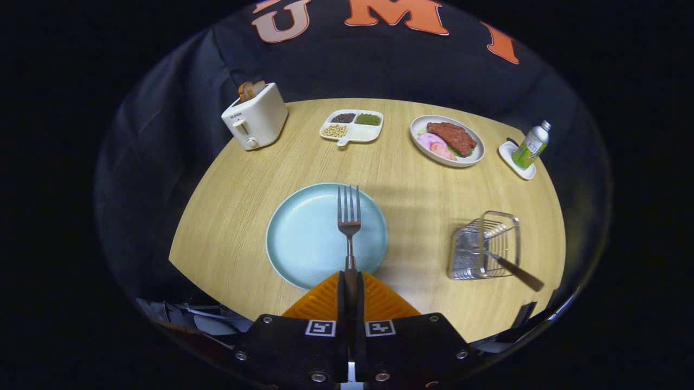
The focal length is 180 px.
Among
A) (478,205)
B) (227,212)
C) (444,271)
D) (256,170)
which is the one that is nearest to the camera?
(444,271)

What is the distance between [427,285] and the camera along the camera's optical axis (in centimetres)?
23.4

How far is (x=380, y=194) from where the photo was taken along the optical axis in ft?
1.100

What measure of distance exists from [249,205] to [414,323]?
396 mm

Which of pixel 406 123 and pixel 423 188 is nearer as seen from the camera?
pixel 423 188

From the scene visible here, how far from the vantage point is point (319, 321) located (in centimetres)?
6.6

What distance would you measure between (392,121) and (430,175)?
9.48 inches

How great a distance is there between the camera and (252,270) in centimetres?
27.0

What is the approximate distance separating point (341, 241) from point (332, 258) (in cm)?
3.6

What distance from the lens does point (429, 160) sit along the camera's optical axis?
370mm

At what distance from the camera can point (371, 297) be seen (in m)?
0.099

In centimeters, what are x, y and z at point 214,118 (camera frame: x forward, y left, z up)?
(64.8, 75.5, 53.2)

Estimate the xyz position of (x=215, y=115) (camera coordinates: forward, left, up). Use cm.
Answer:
(63.5, 74.7, 54.9)

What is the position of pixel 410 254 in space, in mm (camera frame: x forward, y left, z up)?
(267, -95, -97)

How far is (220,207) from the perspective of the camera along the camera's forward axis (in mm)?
358

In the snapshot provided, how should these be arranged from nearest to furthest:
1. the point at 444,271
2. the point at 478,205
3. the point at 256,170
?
the point at 444,271 < the point at 478,205 < the point at 256,170

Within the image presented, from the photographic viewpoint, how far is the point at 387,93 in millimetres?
569

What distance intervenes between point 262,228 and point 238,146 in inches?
15.34

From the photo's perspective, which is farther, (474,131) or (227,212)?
(474,131)

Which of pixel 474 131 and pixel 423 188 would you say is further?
pixel 474 131

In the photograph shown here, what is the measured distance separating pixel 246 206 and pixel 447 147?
499mm

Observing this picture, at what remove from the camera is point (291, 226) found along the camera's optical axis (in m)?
0.309

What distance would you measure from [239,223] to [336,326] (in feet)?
1.165
